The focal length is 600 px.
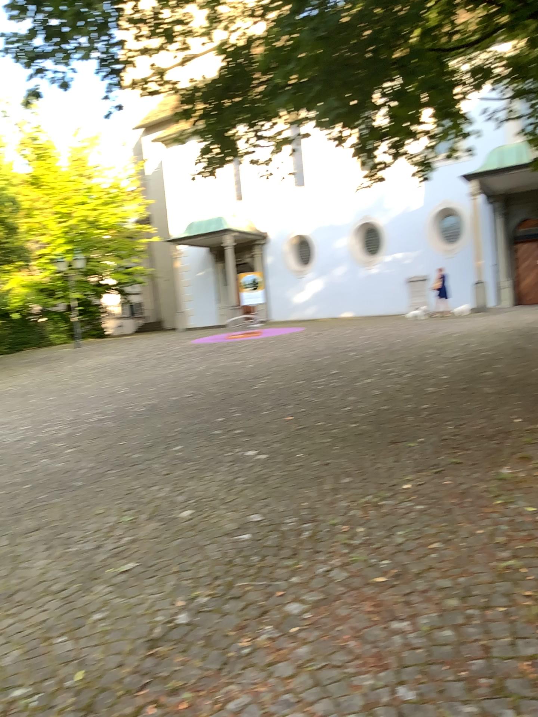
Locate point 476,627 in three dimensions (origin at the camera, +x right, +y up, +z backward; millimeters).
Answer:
(775, -1028, -2211)

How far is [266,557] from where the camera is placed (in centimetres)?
307

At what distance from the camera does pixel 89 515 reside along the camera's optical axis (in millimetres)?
4117

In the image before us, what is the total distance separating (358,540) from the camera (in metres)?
3.12

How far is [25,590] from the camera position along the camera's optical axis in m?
3.09

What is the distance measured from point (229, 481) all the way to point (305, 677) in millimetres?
2445

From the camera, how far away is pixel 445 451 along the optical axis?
4.61m

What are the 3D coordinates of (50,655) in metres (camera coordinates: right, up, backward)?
(-0.89, -1.25, -2.44)

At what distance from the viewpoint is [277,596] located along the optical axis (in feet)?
8.70

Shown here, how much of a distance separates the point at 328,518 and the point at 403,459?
4.08 feet

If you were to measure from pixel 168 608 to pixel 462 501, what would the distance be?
1.79 meters

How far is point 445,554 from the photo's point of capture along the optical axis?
2824 mm

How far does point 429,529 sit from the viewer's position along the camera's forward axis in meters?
3.14

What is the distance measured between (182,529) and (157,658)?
132 centimetres

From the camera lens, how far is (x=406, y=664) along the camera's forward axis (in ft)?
6.80

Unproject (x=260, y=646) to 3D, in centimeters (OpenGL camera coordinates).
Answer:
(-3, -114, -229)
